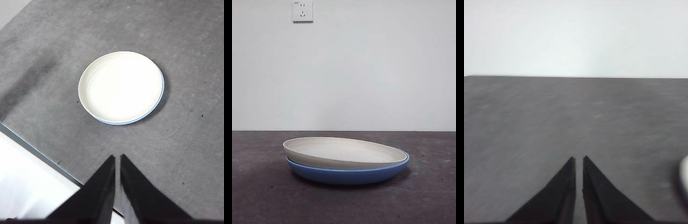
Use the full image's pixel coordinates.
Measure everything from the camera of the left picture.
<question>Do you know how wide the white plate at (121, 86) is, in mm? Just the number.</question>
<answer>210</answer>
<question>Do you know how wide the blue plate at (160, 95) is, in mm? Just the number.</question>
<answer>197</answer>
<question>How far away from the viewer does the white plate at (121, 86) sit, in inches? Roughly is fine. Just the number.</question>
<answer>20</answer>
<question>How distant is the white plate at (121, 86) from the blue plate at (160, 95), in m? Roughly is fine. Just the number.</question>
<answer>0.10</answer>
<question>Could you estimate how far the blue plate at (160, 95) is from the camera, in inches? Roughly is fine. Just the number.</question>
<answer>18</answer>
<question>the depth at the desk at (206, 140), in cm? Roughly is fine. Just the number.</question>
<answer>42</answer>
